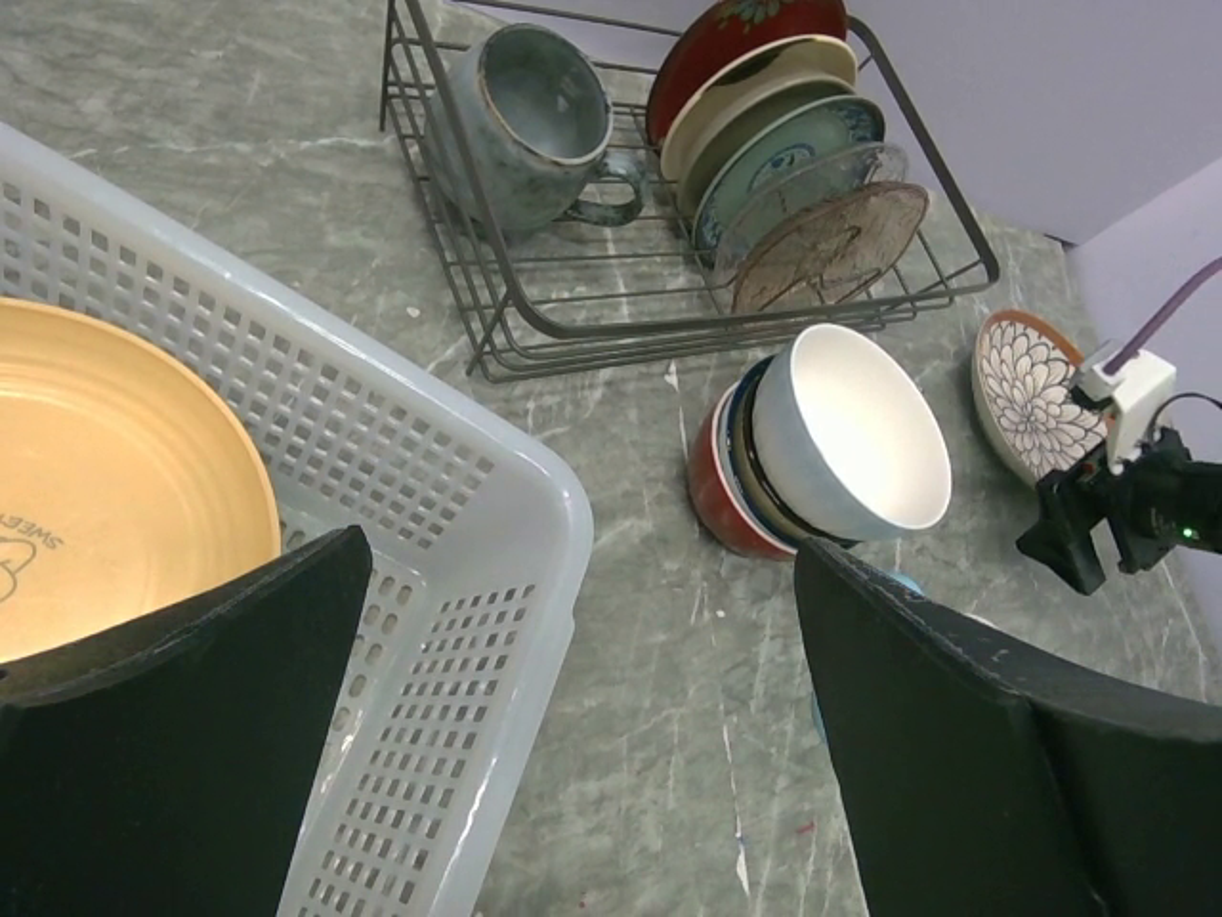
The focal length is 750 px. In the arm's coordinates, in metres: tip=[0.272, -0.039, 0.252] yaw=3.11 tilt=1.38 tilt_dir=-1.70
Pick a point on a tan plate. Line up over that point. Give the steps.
Tan plate: pixel (138, 505)
Where the gripper would land: (355, 710)
Offset right in the picture: about -0.101 m
Offset up in the picture: about 0.061 m
Picture right, in the arm's axes = (cos(yaw), sin(yaw)) = (cos(3.11), sin(3.11)) = (-1.000, 0.032)
Picture up, in the arm's axes = (-sin(yaw), cos(yaw)) = (-0.032, -1.000)
Move = offset right * picture right + offset up * picture up = -0.101 * (-1.000, 0.032) + 0.061 * (-0.032, -1.000) = (0.099, -0.064) m
Target = tip + move = (0.272, -0.039) + (0.099, -0.064) = (0.371, -0.103) m
Distance to move = sqrt(0.099^2 + (-0.064)^2) = 0.118 m
Lined up before moving (within 0.02 m)? 0.118 >= 0.02, so no
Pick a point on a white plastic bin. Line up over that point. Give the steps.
White plastic bin: pixel (478, 524)
Where the gripper would land: (355, 710)
Offset right in the picture: about 0.032 m
Offset up in the picture: about 0.077 m
Picture right, in the arm's axes = (cos(yaw), sin(yaw)) = (cos(3.11), sin(3.11)) = (-1.000, 0.032)
Picture up, in the arm's axes = (-sin(yaw), cos(yaw)) = (-0.032, -1.000)
Move = offset right * picture right + offset up * picture up = 0.032 * (-1.000, 0.032) + 0.077 * (-0.032, -1.000) = (-0.034, -0.076) m
Target = tip + move = (0.272, -0.039) + (-0.034, -0.076) = (0.238, -0.115) m
Distance to move = sqrt((-0.034)^2 + (-0.076)^2) = 0.083 m
Lined up before moving (within 0.02 m)? 0.083 >= 0.02, so no
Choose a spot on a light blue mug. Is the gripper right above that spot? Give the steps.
Light blue mug: pixel (531, 104)
Where the gripper would land: (355, 710)
Offset right in the picture: about 0.027 m
Offset up in the picture: about 0.319 m
Picture right, in the arm's axes = (cos(yaw), sin(yaw)) = (cos(3.11), sin(3.11)) = (-1.000, 0.032)
Picture up, in the arm's axes = (-sin(yaw), cos(yaw)) = (-0.032, -1.000)
Move = offset right * picture right + offset up * picture up = 0.027 * (-1.000, 0.032) + 0.319 * (-0.032, -1.000) = (-0.037, -0.318) m
Target = tip + move = (0.272, -0.039) + (-0.037, -0.318) = (0.235, -0.357) m
Distance to move = sqrt((-0.037)^2 + (-0.318)^2) = 0.320 m
Lined up (within 0.02 m)? 0.320 >= 0.02, so no
